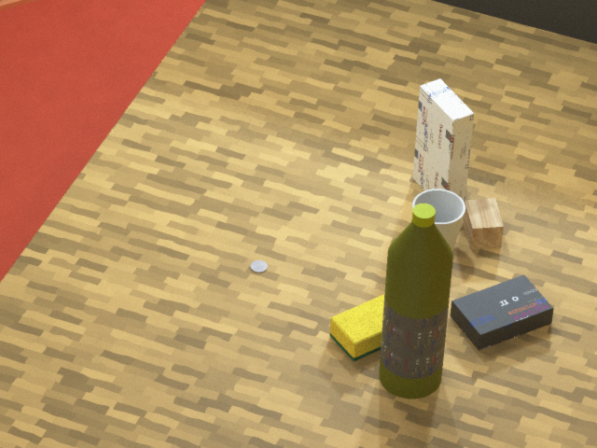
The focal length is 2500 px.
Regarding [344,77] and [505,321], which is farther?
[344,77]

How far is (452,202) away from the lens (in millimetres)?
3666

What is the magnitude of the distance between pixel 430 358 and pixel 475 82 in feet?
2.324

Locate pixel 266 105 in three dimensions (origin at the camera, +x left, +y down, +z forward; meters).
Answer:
(0.051, -0.187, 3.932)

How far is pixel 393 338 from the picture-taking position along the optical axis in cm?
340.3

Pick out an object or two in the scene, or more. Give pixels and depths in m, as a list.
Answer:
- sponge (359, 329): 3.513 m
- block (482, 224): 3.675 m

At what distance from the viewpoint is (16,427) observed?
340.4 cm

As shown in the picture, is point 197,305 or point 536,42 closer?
point 197,305

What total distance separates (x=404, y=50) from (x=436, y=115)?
15.35 inches

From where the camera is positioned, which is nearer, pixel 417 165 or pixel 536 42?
pixel 417 165

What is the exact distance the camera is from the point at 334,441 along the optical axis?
3402 millimetres

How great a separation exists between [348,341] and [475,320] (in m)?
0.186

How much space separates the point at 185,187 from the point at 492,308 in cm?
53.1

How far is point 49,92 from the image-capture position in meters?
5.136

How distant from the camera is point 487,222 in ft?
12.068

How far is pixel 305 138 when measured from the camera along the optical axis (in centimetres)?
387.4

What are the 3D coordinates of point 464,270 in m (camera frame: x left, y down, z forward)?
(-0.243, 0.068, 3.663)

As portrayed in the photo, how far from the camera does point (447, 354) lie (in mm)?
3532
